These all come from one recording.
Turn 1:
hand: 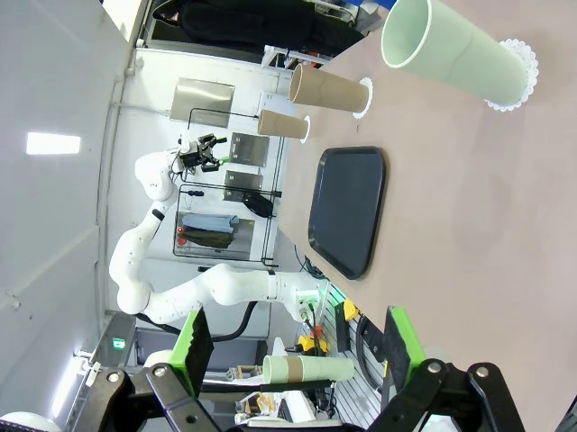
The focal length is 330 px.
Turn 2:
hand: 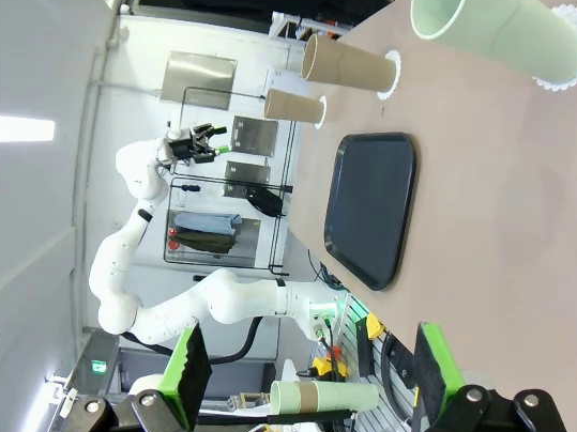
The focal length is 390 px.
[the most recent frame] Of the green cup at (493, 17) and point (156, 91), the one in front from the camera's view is the green cup at (493, 17).
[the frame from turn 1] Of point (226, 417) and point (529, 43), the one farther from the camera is point (226, 417).
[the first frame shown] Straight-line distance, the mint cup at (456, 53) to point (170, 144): 4.19 m.
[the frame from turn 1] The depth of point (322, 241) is 0.83 m.
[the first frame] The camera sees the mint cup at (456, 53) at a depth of 0.24 m.
